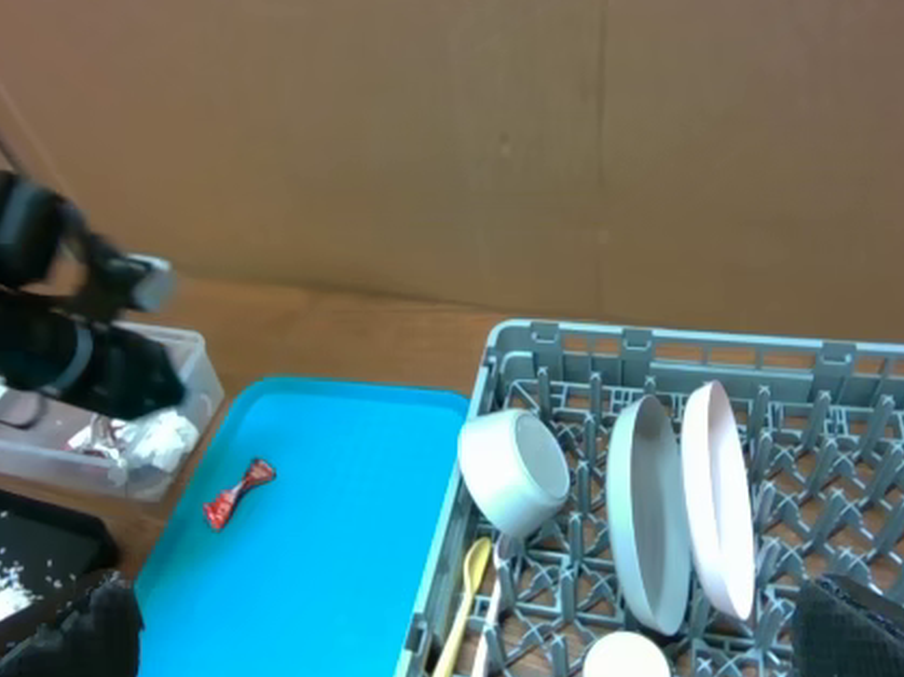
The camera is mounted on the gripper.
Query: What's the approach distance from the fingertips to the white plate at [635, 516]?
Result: Close to 34.3 cm.
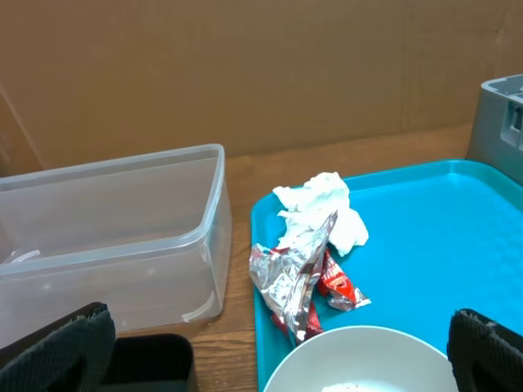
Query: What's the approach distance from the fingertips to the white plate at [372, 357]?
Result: Close to 8.7 cm.
